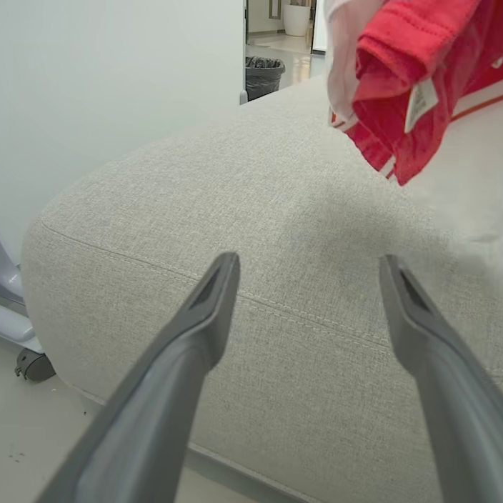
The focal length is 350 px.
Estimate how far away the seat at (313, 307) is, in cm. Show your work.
Physical size ≈ 34.0 cm
Edges: (197, 449), (407, 195)
Size in pixels = √((407 − 197)² + (449 − 195)²) = 330 px
Distance from the camera = focal length × physical size ÷ size in pixels = 350 × 34.0 ÷ 330 = 36.1 cm
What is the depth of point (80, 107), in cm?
67.9
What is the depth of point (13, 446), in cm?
46.1
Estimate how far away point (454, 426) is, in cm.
6.2
